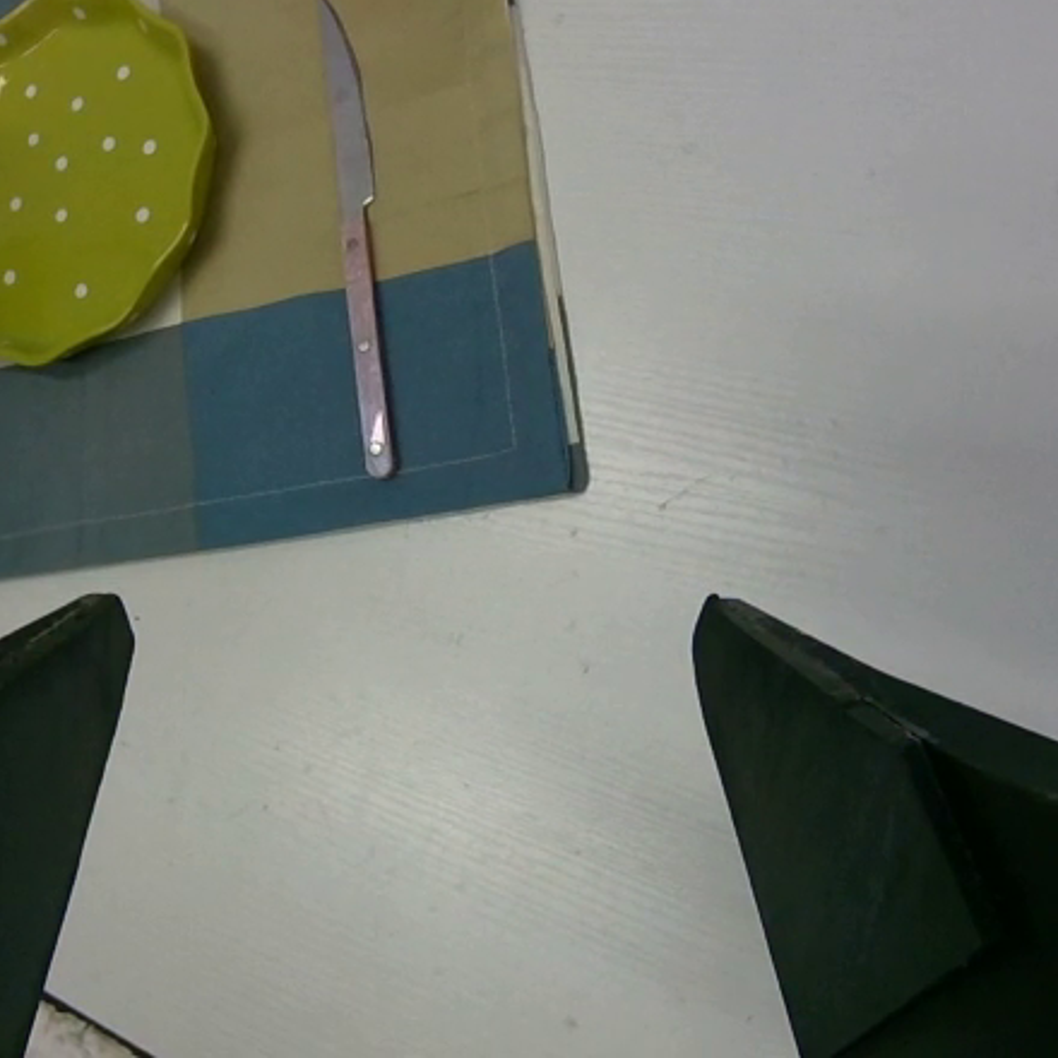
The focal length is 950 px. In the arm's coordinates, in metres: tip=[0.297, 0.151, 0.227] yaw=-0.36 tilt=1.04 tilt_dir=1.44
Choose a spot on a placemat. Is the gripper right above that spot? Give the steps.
Placemat: at (203, 431)
Where the gripper would land: (634, 612)
Gap right in the picture ≈ -0.191 m
Gap up in the picture ≈ 0.083 m
Picture right, in the arm's axes = (cos(yaw), sin(yaw)) = (cos(-0.36), sin(-0.36)) = (0.936, -0.352)
Picture up, in the arm's axes = (-sin(yaw), cos(yaw)) = (0.352, 0.936)
Move = gap right × picture right + gap up × picture up = -0.191 × (0.936, -0.352) + 0.083 × (0.352, 0.936) = (-0.150, 0.145) m
Target = tip + move = (0.297, 0.151) + (-0.150, 0.145) = (0.147, 0.296) m
Distance to move = √((-0.150)² + 0.145²) = 0.209 m
Lined up (within 0.02 m)? 0.209 ≥ 0.02, so no
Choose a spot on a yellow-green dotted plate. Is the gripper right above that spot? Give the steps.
Yellow-green dotted plate: at (54, 193)
Where the gripper would land: (634, 612)
Gap right in the picture ≈ -0.282 m
Gap up in the picture ≈ 0.211 m
Picture right, in the arm's axes = (cos(yaw), sin(yaw)) = (cos(-0.36), sin(-0.36)) = (0.936, -0.352)
Picture up, in the arm's axes = (-sin(yaw), cos(yaw)) = (0.352, 0.936)
Move = gap right × picture right + gap up × picture up = -0.282 × (0.936, -0.352) + 0.211 × (0.352, 0.936) = (-0.190, 0.297) m
Target = tip + move = (0.297, 0.151) + (-0.190, 0.297) = (0.107, 0.448) m
Distance to move = √((-0.190)² + 0.297²) = 0.353 m
Lined up (within 0.02 m)? 0.353 ≥ 0.02, so no
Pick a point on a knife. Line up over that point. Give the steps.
Knife: at (347, 107)
Where the gripper would land: (634, 612)
Gap right in the picture ≈ -0.118 m
Gap up in the picture ≈ 0.227 m
Picture right, in the arm's axes = (cos(yaw), sin(yaw)) = (cos(-0.36), sin(-0.36)) = (0.936, -0.352)
Picture up, in the arm's axes = (-sin(yaw), cos(yaw)) = (0.352, 0.936)
Move = gap right × picture right + gap up × picture up = -0.118 × (0.936, -0.352) + 0.227 × (0.352, 0.936) = (-0.031, 0.254) m
Target = tip + move = (0.297, 0.151) + (-0.031, 0.254) = (0.266, 0.405) m
Distance to move = √((-0.031)² + 0.254²) = 0.256 m
Lined up to begin with (within 0.02 m)? 0.256 ≥ 0.02, so no
